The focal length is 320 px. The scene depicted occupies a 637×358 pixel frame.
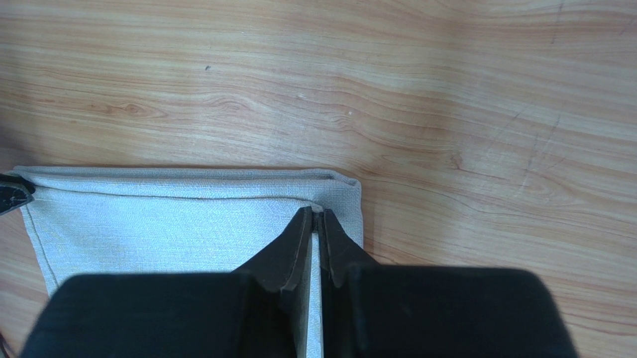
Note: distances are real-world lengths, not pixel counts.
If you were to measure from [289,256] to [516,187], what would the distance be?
0.364 ft

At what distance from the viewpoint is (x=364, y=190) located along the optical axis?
161 millimetres

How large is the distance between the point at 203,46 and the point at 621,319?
0.778 feet

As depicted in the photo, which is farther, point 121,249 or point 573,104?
point 121,249

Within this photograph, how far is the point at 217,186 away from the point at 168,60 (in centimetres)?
7.1

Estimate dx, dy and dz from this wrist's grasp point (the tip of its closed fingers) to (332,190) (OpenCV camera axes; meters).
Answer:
(0.010, -0.011, 0.013)

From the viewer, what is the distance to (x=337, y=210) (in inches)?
6.51

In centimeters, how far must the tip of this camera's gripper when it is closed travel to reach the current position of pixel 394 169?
4.4

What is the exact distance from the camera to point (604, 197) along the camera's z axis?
5.23 inches

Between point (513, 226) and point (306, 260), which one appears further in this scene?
point (513, 226)

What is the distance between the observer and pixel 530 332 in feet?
0.099

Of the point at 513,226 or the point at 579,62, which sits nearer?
the point at 579,62

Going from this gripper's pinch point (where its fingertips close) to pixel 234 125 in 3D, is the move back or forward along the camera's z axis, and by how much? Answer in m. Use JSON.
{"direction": "forward", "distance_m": 0.019}

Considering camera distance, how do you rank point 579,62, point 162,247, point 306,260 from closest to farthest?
1. point 306,260
2. point 579,62
3. point 162,247

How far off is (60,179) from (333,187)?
17.9 cm

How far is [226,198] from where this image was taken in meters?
0.179

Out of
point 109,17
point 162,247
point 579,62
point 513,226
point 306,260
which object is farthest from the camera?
point 162,247

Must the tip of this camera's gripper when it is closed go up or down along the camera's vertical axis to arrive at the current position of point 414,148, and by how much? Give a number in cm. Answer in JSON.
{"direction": "up", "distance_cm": 3.1}

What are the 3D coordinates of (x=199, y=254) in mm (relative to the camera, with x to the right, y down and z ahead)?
(-72, 48, 200)

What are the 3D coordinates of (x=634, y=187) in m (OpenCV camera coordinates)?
(0.130, 0.004, 0.129)

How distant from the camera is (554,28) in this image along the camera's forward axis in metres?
0.119

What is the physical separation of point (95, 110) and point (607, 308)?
0.289 meters

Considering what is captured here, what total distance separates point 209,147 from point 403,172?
0.342 ft

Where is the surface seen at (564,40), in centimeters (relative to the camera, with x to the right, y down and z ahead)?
(9.4, -5.2, 11.9)

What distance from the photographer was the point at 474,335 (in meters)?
0.030

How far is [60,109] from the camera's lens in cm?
19.8

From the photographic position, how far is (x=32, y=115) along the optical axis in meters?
0.206
